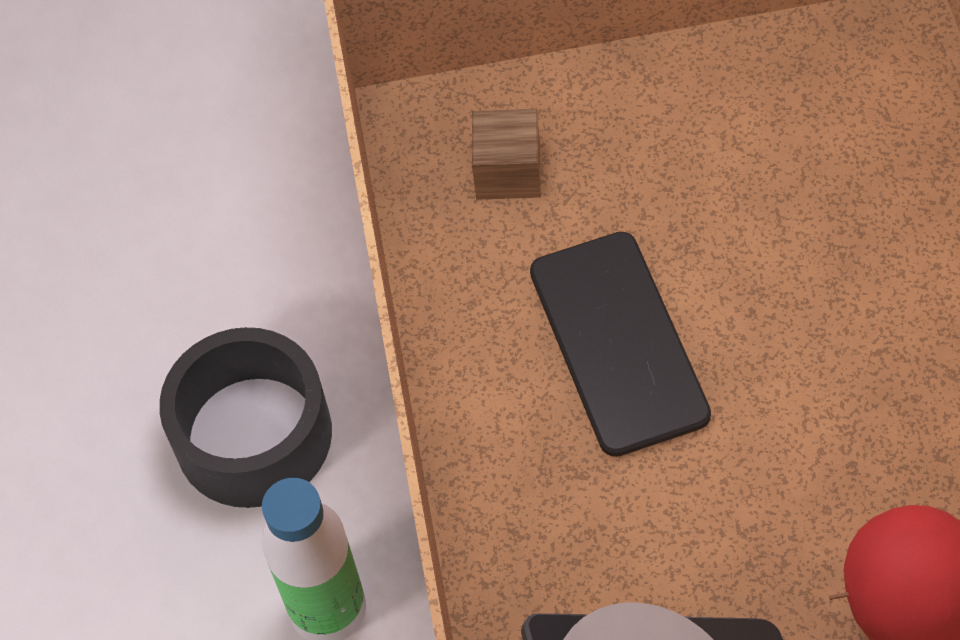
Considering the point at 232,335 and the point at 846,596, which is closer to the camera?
the point at 846,596

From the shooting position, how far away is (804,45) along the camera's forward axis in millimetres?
1342

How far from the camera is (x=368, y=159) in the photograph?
4.334ft

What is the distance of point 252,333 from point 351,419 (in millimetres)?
80

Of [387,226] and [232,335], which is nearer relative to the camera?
[232,335]

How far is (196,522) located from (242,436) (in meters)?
0.060

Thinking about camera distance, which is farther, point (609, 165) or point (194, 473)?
point (609, 165)

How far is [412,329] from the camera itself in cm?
125.8

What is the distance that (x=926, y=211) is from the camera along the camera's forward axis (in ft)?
4.180

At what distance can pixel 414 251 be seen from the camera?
4.216ft

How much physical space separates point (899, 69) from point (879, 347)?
0.670 ft

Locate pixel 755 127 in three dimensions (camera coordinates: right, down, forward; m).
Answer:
(0.175, -0.122, 1.313)

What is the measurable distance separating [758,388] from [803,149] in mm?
172

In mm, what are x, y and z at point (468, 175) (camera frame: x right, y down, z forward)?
(-7, -91, 1310)

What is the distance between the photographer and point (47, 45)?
4.552 ft

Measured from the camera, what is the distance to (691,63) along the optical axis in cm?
134.1

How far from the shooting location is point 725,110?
4.334 feet
